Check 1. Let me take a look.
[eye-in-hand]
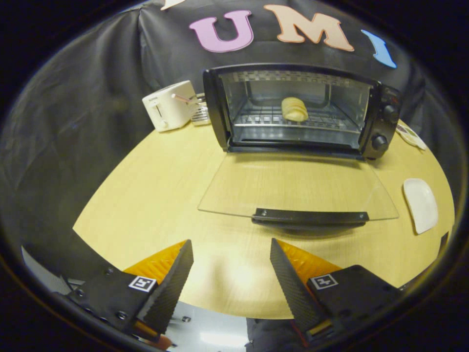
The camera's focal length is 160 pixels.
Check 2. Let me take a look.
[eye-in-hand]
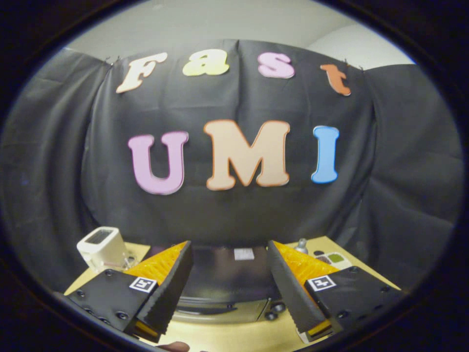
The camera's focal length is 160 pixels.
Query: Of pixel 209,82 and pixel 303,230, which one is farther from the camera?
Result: Pixel 303,230 sits farther back.
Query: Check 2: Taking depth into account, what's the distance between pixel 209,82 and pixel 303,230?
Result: About 92.8 centimetres apart.
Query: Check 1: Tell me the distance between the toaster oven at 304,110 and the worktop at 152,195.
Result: Approximately 33.5 centimetres.
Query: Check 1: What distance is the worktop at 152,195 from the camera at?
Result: Looks like 28.1 centimetres.
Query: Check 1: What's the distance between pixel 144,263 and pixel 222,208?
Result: I get 15.8 centimetres.
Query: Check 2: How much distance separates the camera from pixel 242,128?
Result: Roughly 62.5 centimetres.
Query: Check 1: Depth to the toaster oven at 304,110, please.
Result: 24.2 centimetres, roughly.
